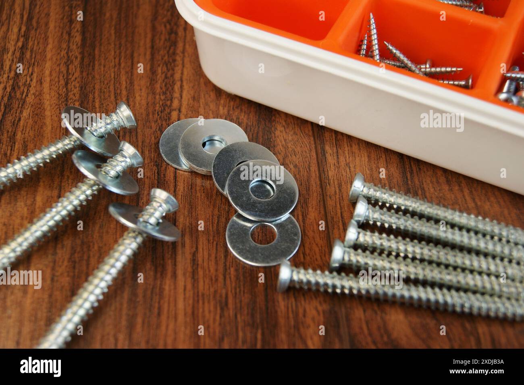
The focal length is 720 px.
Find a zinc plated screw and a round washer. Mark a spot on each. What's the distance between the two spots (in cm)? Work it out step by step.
Zinc plated screw: pixel (113, 262), depth ≈ 22.6 cm
Round washer: pixel (263, 251), depth ≈ 24.4 cm
Difference across the image ≈ 4.7 cm
Depth difference = 24.4 - 22.6 = 1.8 cm
Distance = sqrt(difference across the image^2 + depth difference^2) = sqrt(4.7^2 + 1.8^2) = 5.0 cm
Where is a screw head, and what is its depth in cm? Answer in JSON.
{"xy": [284, 276], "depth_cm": 22.9}
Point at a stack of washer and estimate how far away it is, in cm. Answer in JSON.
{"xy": [239, 184], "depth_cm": 25.2}
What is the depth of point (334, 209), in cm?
25.9
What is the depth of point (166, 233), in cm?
23.0
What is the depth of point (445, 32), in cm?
27.2
